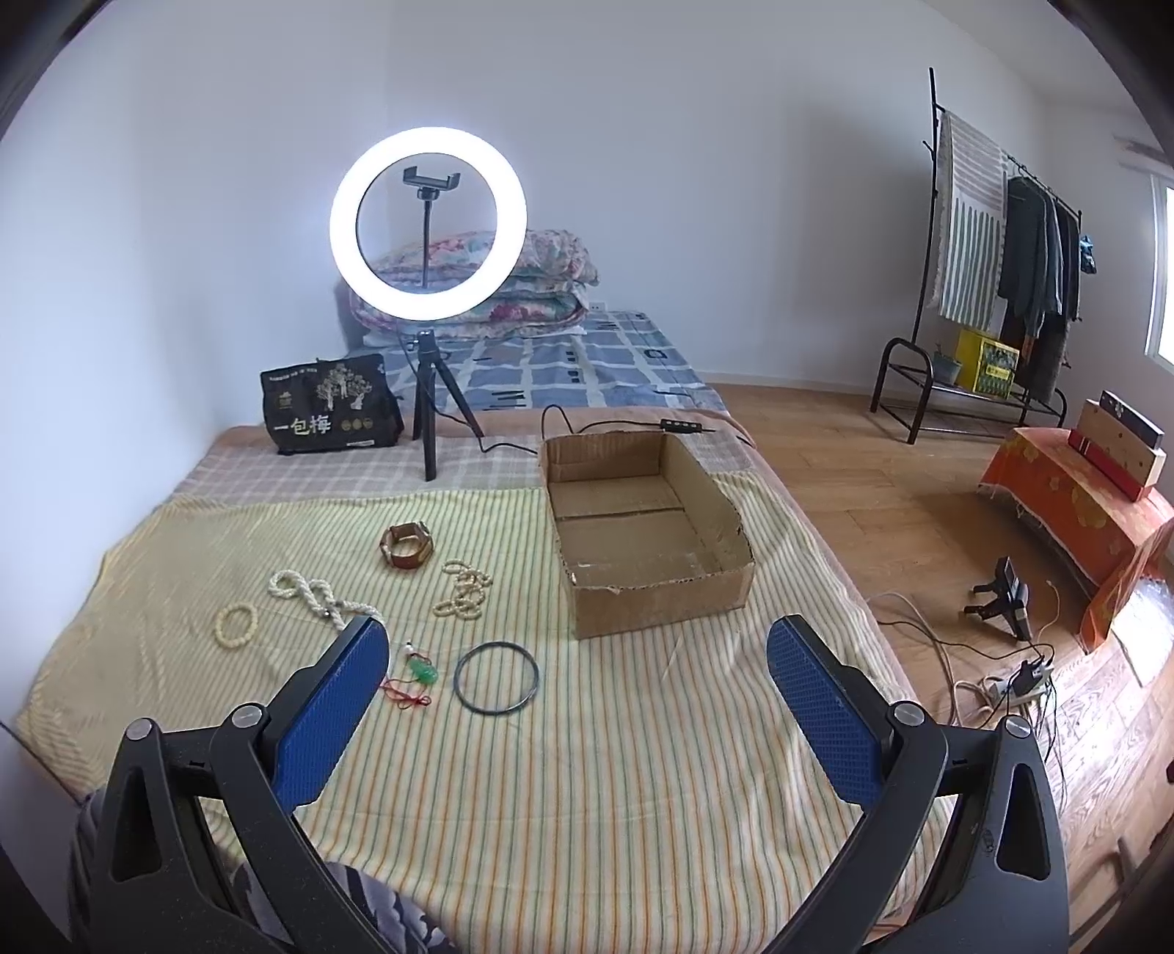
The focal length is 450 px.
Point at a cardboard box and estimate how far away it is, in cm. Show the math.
Position in the image: (654, 544)
Edge pixels: (559, 541), (733, 505)
Apparent size = sqrt((733 - 559)**2 + (541 - 505)**2) = 178 px
True size ~ 18.2 cm
Depth = focal length * true size / apparent size = 450 * 18.2 / 178 = 46.0 cm
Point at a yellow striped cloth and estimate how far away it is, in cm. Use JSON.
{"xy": [658, 803], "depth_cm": 24.5}
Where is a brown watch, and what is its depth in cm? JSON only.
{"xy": [405, 531], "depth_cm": 47.3}
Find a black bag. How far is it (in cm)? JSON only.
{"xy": [323, 405], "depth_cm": 62.1}
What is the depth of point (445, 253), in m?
1.116
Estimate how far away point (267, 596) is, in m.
0.385
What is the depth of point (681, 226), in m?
1.532
